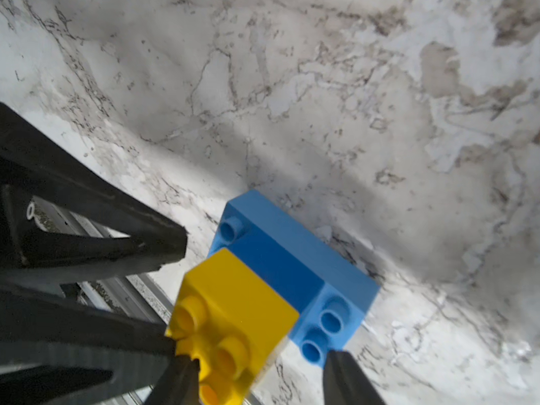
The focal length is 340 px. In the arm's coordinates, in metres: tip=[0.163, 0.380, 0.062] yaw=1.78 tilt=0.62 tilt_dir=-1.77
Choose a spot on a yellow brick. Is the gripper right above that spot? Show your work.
Yellow brick: pixel (234, 319)
Going straight down, the gripper lands at: (302, 318)
Offset right in the picture: about -0.002 m
Offset up in the picture: about 0.019 m
Picture right, in the arm's axes = (cos(yaw), sin(yaw)) = (cos(1.78), sin(1.78)) = (-0.208, 0.978)
Picture up, in the arm's axes = (-sin(yaw), cos(yaw)) = (-0.978, -0.208)
Move = offset right * picture right + offset up * picture up = -0.002 * (-0.208, 0.978) + 0.019 * (-0.978, -0.208) = (-0.018, -0.006) m
New position = tip + move = (0.163, 0.380) + (-0.018, -0.006) = (0.145, 0.374) m
Length of the move = sqrt((-0.018)^2 + (-0.006)^2) = 0.019 m
Lined up (within 0.02 m)? 0.019 < 0.02, so yes
